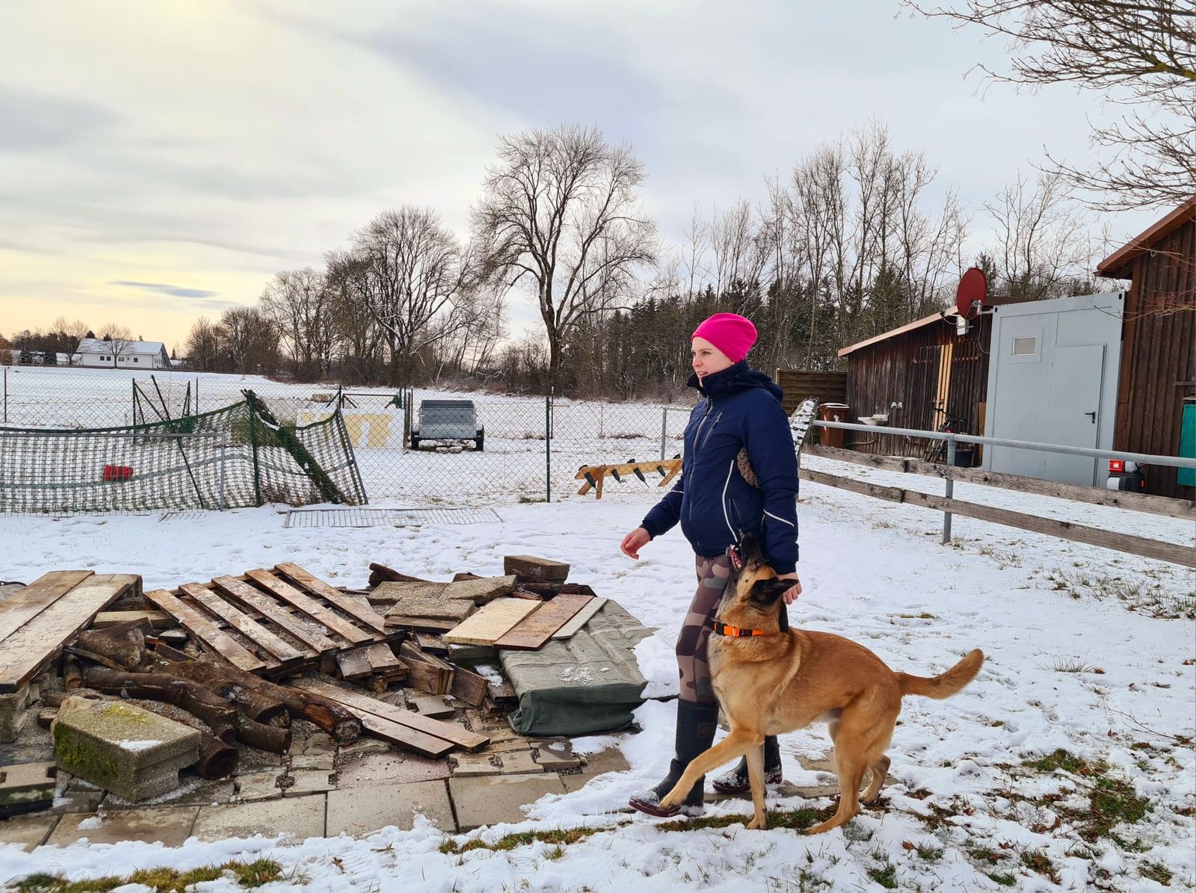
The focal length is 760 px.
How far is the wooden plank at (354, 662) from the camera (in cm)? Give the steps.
Edges: (339, 669), (369, 661)
Actual span ≈ 18.4 cm
Span in the image = sqrt((369 - 339)^2 + (669 - 661)^2) = 31 px
Depth = focal length * actual span / span in the image = 760 * 18.4 / 31 = 451.1 cm
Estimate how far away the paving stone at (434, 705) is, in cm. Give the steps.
Edges: (408, 707), (453, 707)
Actual span ≈ 25.7 cm
Span in the image = 453 - 408 = 45 px
Depth = focal length * actual span / span in the image = 760 * 25.7 / 45 = 434.0 cm
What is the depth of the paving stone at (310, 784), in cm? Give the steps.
Edges: (285, 790), (336, 785)
Actual span ≈ 23.2 cm
Span in the image = sqrt((336 - 285)^2 + (790 - 785)^2) = 51 px
Depth = focal length * actual span / span in the image = 760 * 23.2 / 51 = 345.7 cm
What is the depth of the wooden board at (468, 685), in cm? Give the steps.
Edges: (451, 680), (486, 695)
Actual span ≈ 22.5 cm
Span in the image = sqrt((486 - 451)^2 + (695 - 680)^2) = 38 px
Depth = focal length * actual span / span in the image = 760 * 22.5 / 38 = 450.0 cm
